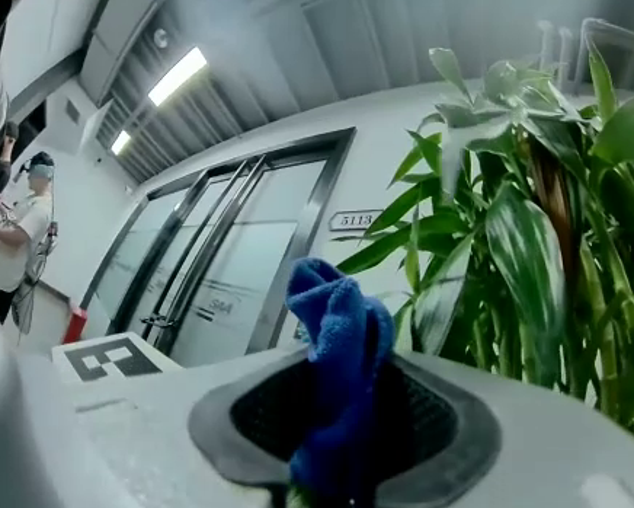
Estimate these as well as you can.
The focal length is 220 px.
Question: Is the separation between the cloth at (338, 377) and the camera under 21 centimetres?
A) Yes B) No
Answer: A

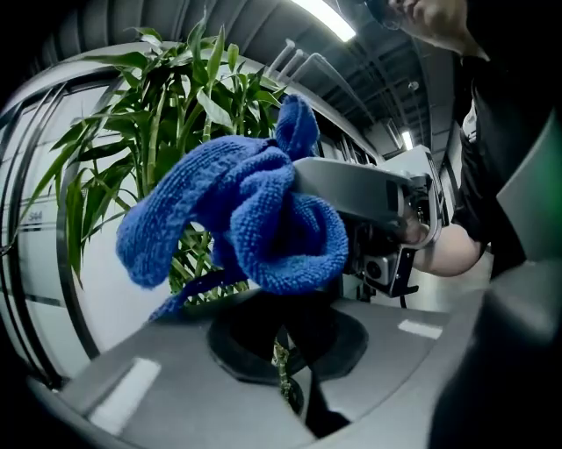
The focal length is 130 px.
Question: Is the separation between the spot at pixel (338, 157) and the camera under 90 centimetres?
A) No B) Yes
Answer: A

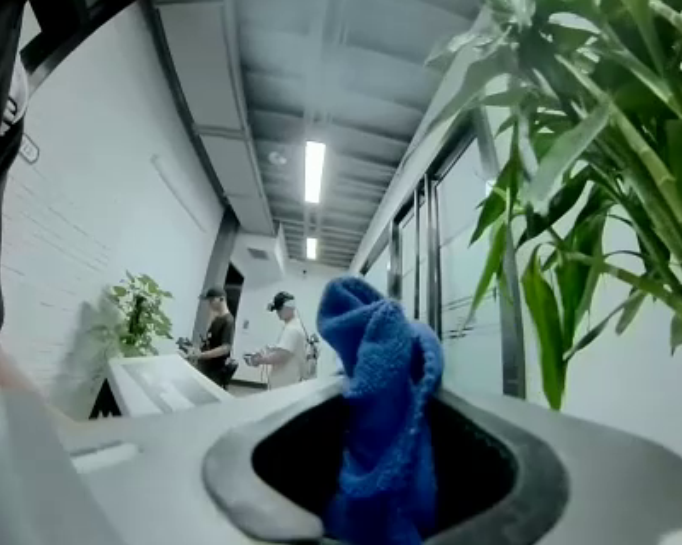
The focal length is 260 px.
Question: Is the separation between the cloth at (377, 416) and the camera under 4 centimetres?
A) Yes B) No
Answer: B

